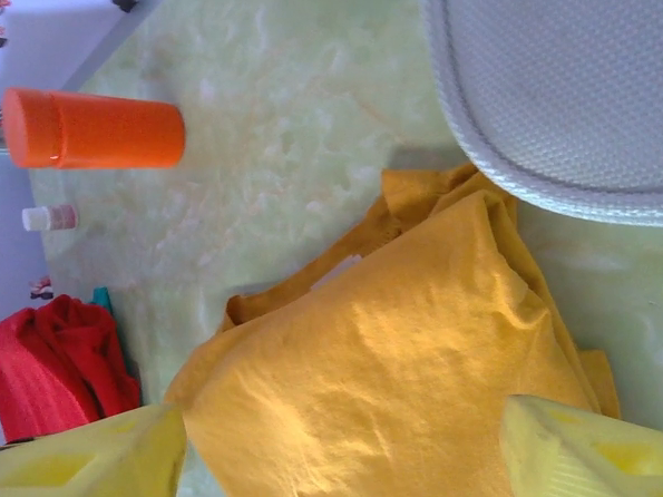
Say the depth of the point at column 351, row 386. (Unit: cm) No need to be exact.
20 cm
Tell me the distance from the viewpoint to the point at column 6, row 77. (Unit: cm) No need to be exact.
49 cm
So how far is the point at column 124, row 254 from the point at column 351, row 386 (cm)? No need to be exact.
34 cm
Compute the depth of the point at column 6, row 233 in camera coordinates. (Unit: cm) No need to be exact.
65 cm
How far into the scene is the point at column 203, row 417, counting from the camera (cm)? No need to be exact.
27 cm
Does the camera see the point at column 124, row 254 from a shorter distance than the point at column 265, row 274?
nope
